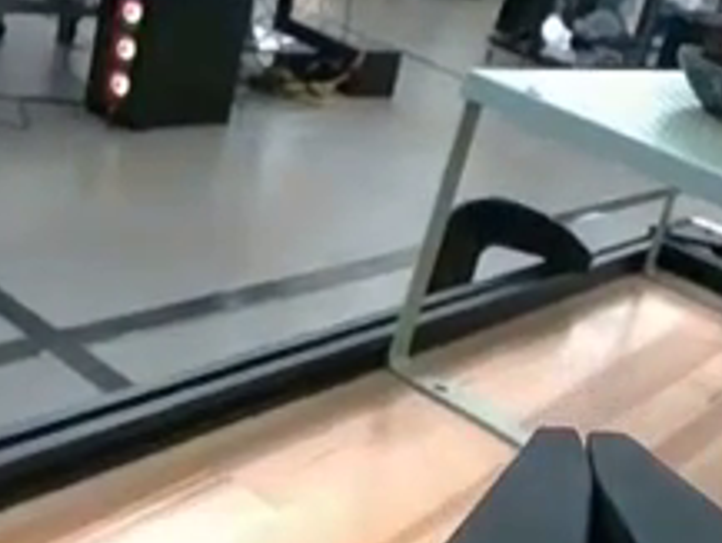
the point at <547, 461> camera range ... 0.1m.
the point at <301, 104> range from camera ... 4.5m.
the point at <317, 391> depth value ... 0.5m.
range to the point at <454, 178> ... 0.5m.
